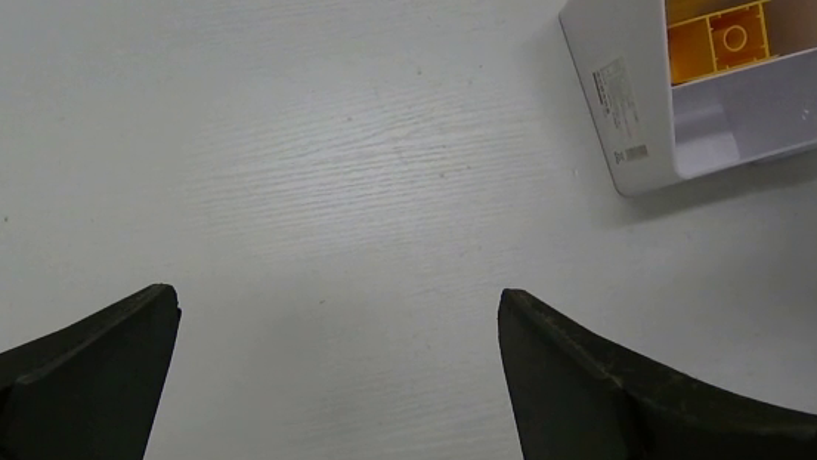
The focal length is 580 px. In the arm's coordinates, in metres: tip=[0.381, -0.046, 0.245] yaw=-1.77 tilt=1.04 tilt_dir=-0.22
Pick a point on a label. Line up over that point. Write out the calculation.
Label: at (613, 89)
Where the gripper would land: (333, 316)
Error right in the picture ≈ 0.172 m
Error up in the picture ≈ 0.140 m
Picture right, in the arm's axes = (cos(yaw), sin(yaw)) = (cos(-1.77), sin(-1.77)) = (-0.198, -0.980)
Picture up, in the arm's axes = (-sin(yaw), cos(yaw)) = (0.980, -0.198)
Move = error right × picture right + error up × picture up = 0.172 × (-0.198, -0.980) + 0.140 × (0.980, -0.198) = (0.103, -0.196) m
Goal = tip + move = (0.381, -0.046) + (0.103, -0.196) = (0.484, -0.242) m
Length of the move = √(0.103² + (-0.196)²) = 0.221 m
Lined up before moving (within 0.02 m)? 0.221 ≥ 0.02, so no
